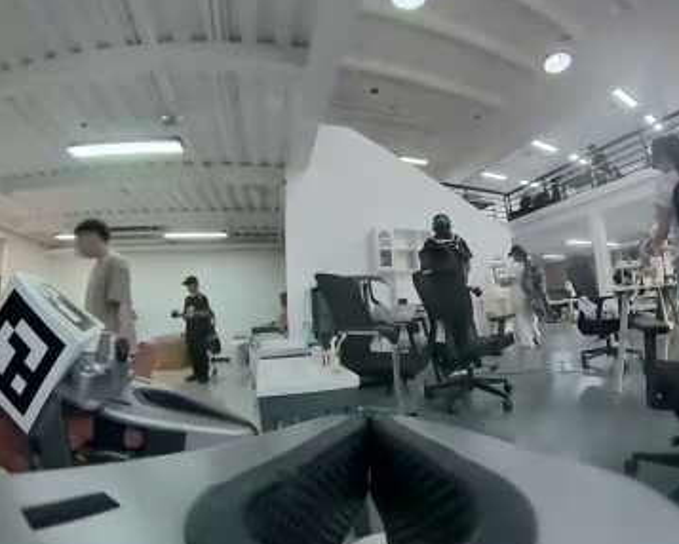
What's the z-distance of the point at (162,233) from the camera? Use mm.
5206 millimetres.
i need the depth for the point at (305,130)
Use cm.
Around 256.4 centimetres.
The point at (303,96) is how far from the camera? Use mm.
2108 millimetres, roughly.
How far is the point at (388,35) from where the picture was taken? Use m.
It's 4.736 metres away.
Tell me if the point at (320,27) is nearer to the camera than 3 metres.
yes
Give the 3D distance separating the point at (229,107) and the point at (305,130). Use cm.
78.0 centimetres
